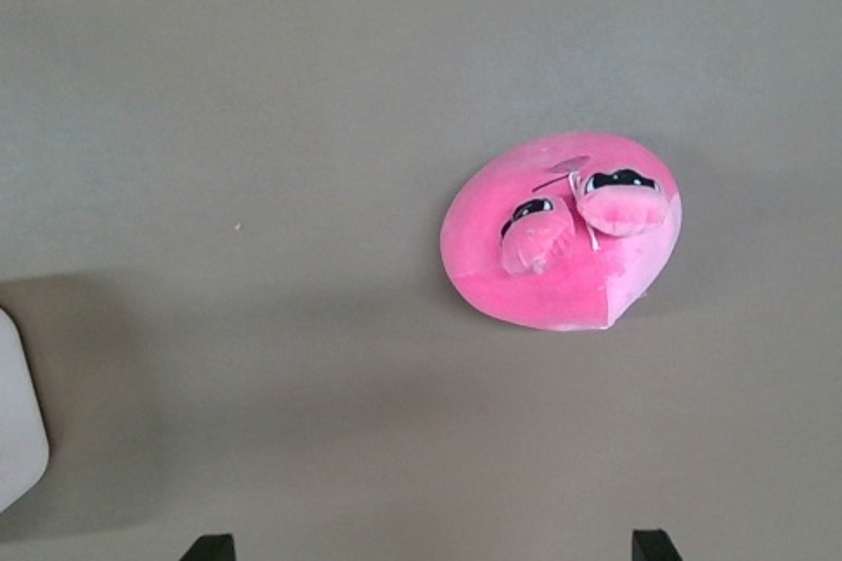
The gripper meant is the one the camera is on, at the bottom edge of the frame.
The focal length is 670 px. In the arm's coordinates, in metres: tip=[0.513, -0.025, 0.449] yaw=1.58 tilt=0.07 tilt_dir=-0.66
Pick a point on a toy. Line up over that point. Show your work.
Toy: pixel (563, 229)
Spot straight below the gripper: (482, 299)
Error right in the image ≈ 0.053 m
Error up in the image ≈ 0.060 m
Image right, in the arm's axes = (cos(yaw), sin(yaw)) = (cos(1.58), sin(1.58)) = (-0.009, 1.000)
Image up, in the arm's axes = (-sin(yaw), cos(yaw)) = (-1.000, -0.009)
Move = error right × image right + error up × image up = 0.053 × (-0.009, 1.000) + 0.060 × (-1.000, -0.009) = (-0.060, 0.052) m
New position = tip + move = (0.513, -0.025) + (-0.060, 0.052) = (0.453, 0.027) m
Distance to move = √((-0.060)² + 0.052²) = 0.079 m
Lined up already (within 0.02 m)? 0.079 ≥ 0.02, so no
